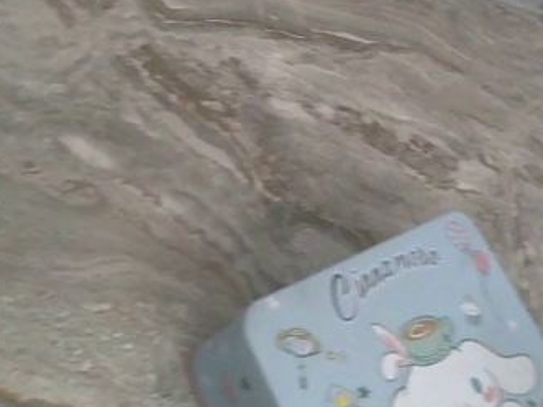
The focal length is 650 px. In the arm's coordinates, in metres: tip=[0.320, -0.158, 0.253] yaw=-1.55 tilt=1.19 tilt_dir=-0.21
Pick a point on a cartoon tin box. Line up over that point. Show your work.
Cartoon tin box: at (392, 384)
Spot straight below the gripper: below the picture
Error right in the picture ≈ 0.147 m
Error up in the picture ≈ 0.063 m
Picture right, in the arm's axes = (cos(yaw), sin(yaw)) = (cos(-1.55), sin(-1.55)) = (0.021, -1.000)
Picture up, in the arm's axes = (-sin(yaw), cos(yaw)) = (1.000, 0.021)
Move = error right · picture right + error up · picture up = 0.147 · (0.021, -1.000) + 0.063 · (1.000, 0.021) = (0.066, -0.146) m
Target = tip + move = (0.320, -0.158) + (0.066, -0.146) = (0.386, -0.304) m
Distance to move = √(0.066² + (-0.146)²) = 0.160 m
Lined up already (within 0.02 m)? 0.160 ≥ 0.02, so no
